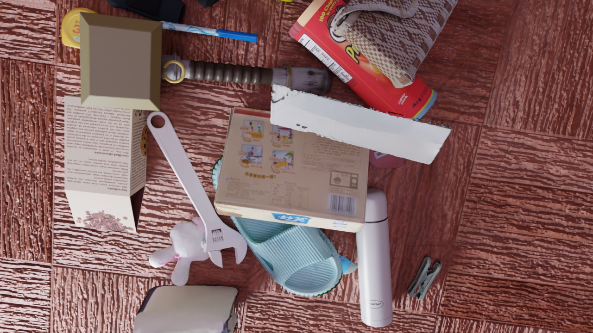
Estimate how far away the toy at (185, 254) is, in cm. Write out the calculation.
Edge pixels: (150, 265), (201, 219)
True span across the line of sight ≈ 11.1 cm
Apparent span = √((201 − 150)² + (265 − 219)²) = 69 px
Focal length ≈ 430 px
Depth = focal length × true span / apparent span = 430 × 11.1 / 69 = 69.2 cm
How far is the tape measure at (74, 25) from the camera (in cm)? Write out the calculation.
Edge pixels: (84, 7), (65, 45)
True span across the line of sight ≈ 6.2 cm
Apparent span = √((84 − 65)² + (45 − 7)²) = 42 px
Depth = focal length × true span / apparent span = 430 × 6.2 / 42 = 63.5 cm
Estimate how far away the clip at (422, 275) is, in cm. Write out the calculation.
Edge pixels: (431, 258), (411, 296)
True span across the line of sight ≈ 7.2 cm
Apparent span = √((431 − 411)² + (296 − 258)²) = 43 px
Depth = focal length × true span / apparent span = 430 × 7.2 / 43 = 72.0 cm
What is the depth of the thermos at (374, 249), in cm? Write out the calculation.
Edge pixels: (370, 188), (377, 327)
True span across the line of sight ≈ 22.5 cm
Apparent span = √((377 − 370)² + (327 − 188)²) = 139 px
Depth = focal length × true span / apparent span = 430 × 22.5 / 139 = 69.6 cm
